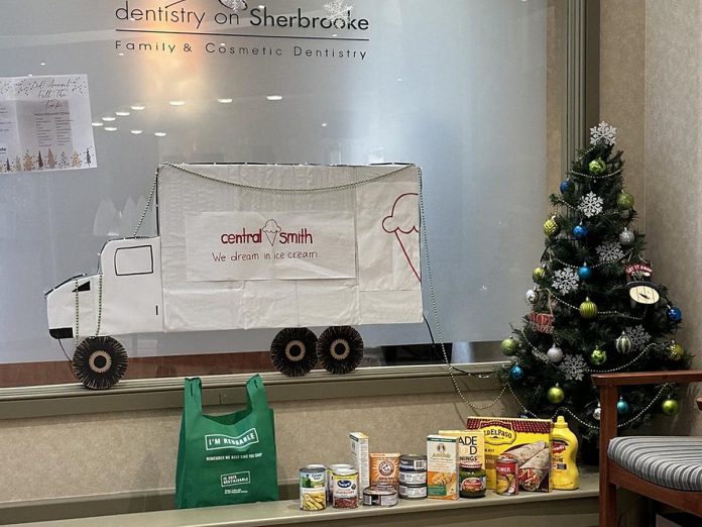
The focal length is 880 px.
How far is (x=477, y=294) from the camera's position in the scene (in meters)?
3.68

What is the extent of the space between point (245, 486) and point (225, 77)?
155cm

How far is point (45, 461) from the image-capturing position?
318 centimetres

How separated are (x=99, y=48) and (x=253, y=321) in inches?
46.5

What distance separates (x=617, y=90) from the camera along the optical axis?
12.3ft

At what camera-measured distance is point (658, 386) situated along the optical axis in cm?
341

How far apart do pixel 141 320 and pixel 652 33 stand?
2.41 metres

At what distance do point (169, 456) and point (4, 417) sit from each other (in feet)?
2.00

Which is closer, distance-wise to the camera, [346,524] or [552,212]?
[346,524]

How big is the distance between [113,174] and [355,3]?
118 cm

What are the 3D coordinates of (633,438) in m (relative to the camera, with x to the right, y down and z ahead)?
(0.94, 0.58, 2.92)

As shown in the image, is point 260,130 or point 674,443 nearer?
point 674,443

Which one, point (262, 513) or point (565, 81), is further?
point (565, 81)

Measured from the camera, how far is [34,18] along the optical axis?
10.6ft

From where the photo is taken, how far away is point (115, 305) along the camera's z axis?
326cm

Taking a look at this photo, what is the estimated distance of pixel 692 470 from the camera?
2.55 m

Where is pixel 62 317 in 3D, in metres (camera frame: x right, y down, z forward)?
(-1.05, 0.20, 3.20)

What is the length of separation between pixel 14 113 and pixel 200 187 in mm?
715

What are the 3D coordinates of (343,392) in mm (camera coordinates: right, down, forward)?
(-30, 505, 3447)

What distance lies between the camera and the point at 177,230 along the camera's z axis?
10.9ft

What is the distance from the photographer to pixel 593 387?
3412mm
